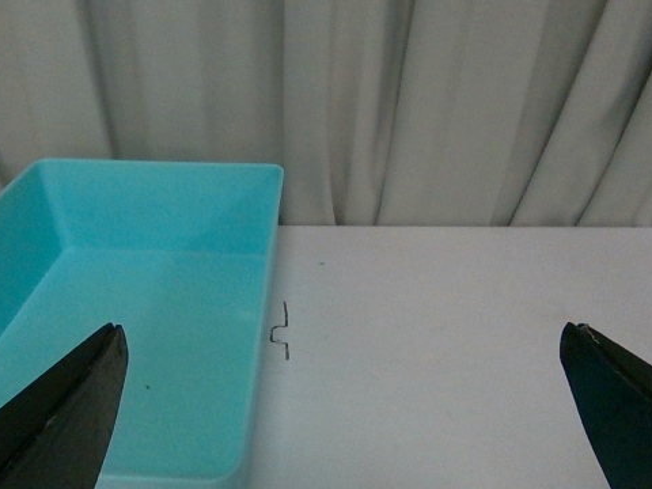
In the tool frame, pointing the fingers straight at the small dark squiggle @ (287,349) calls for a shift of 0.9 cm left and 25.4 cm down.
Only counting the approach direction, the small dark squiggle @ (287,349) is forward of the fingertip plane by 25.8 cm.
